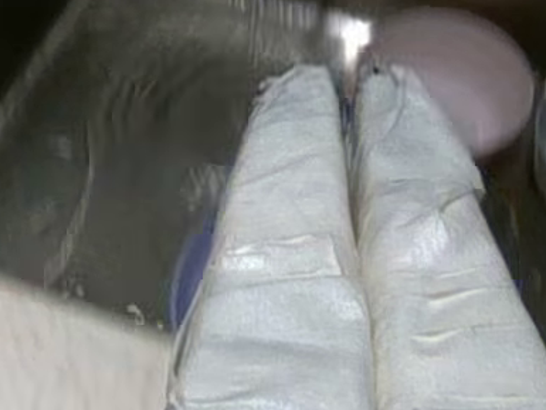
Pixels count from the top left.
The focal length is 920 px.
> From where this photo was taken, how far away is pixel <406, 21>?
66 cm
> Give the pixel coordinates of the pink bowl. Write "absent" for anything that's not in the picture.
<470, 71>
